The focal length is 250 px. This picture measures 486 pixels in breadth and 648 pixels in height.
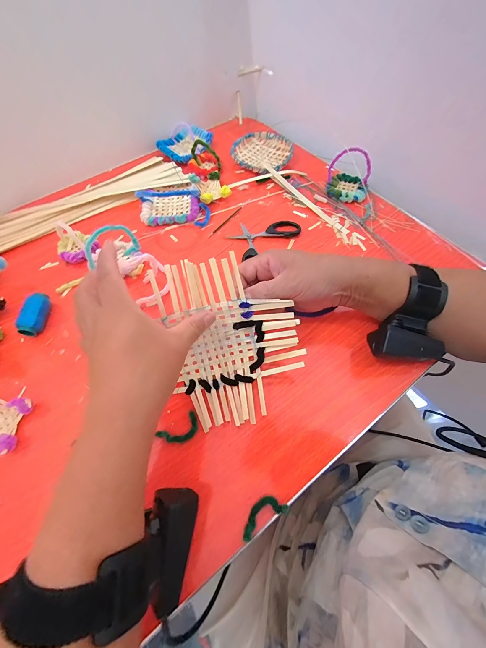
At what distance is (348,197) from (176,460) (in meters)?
0.447

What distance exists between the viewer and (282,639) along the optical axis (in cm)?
27.3

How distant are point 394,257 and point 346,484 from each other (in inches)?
12.74

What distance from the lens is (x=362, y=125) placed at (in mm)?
363

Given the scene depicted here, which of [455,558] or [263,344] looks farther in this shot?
[263,344]

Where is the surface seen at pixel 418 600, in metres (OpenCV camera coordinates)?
(0.103, 0.163, 0.149)

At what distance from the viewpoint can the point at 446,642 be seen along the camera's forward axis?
0.130 meters

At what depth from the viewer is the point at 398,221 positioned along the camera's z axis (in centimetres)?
39.4

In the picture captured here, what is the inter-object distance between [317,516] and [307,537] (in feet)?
0.089

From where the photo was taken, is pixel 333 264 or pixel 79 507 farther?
pixel 333 264

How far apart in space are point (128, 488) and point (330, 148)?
57.7 centimetres

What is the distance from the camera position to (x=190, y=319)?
232mm

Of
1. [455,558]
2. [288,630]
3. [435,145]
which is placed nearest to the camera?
[455,558]

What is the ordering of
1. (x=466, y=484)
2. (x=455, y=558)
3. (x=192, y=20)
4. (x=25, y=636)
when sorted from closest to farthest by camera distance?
(x=25, y=636)
(x=455, y=558)
(x=466, y=484)
(x=192, y=20)

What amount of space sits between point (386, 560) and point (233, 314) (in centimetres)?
22.2

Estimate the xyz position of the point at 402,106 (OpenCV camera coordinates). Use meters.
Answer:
(0.183, -0.249, 0.291)

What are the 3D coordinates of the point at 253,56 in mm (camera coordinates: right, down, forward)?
(21, -517, 494)

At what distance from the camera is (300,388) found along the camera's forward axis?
0.285m

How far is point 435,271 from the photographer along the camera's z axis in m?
0.260

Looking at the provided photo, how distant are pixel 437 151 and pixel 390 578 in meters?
0.475

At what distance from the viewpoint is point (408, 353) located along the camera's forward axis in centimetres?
25.5

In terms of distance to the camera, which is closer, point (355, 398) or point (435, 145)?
point (355, 398)

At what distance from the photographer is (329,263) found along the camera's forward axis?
0.825 ft
